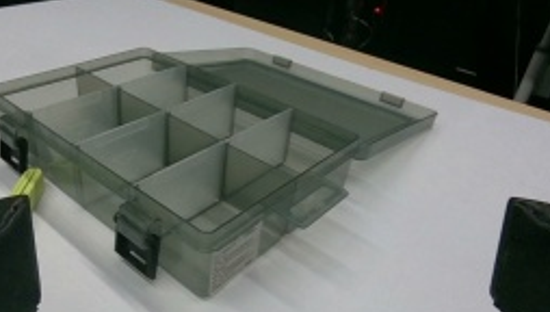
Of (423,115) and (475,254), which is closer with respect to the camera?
(475,254)

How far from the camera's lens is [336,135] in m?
0.285

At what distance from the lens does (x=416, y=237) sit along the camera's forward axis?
0.270 meters

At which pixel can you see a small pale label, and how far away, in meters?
(237,258), 0.214 meters

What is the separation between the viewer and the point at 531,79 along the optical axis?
1.466m

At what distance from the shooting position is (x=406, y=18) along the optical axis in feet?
5.792

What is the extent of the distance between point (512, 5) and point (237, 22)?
1384mm

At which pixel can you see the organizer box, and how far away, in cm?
[200, 154], 23.9 cm

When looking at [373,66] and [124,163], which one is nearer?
[124,163]

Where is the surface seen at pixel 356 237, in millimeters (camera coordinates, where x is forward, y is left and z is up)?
(263, -44, -45)

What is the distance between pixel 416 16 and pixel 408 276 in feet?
5.481

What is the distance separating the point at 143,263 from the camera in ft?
0.697

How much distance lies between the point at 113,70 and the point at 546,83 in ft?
4.752

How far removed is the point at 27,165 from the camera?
0.875 feet

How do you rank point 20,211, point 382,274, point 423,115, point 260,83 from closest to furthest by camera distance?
point 20,211 < point 382,274 < point 423,115 < point 260,83

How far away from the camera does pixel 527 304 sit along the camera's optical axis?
2.99 inches

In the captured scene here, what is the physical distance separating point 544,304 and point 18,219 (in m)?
0.084

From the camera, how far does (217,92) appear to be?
30.8cm

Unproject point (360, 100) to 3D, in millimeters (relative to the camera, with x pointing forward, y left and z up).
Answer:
(414, -71, 46)
